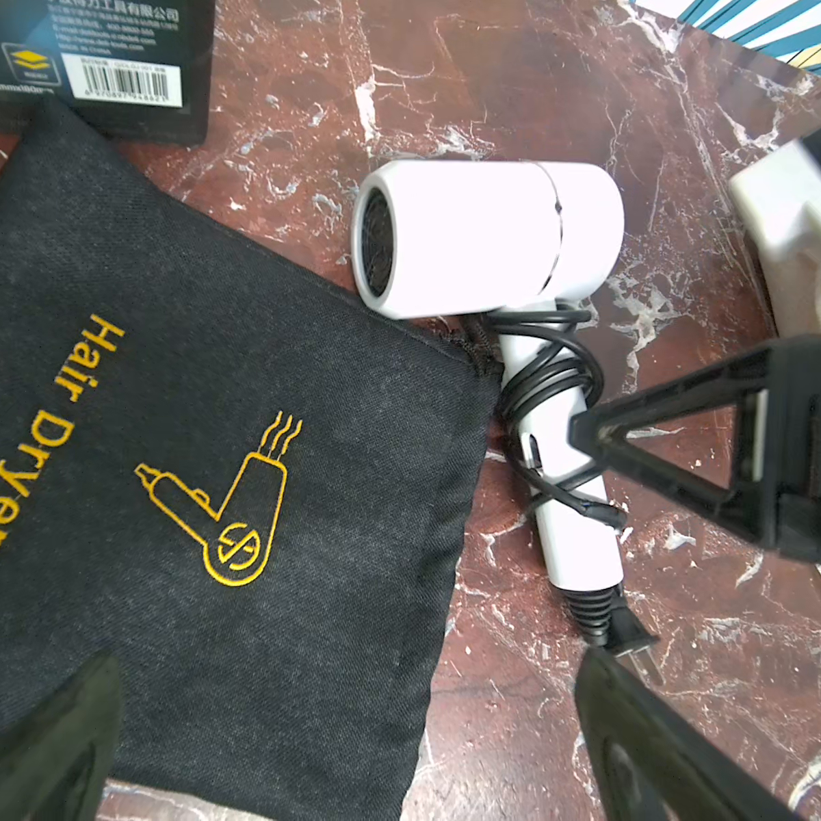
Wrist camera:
Is it a move to the right to line the TCP up with the black drawstring bag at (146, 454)? Yes or no? -> no
Would the gripper still be short of the black drawstring bag after advancing 6 cm in the direction it points? Yes or no? -> yes
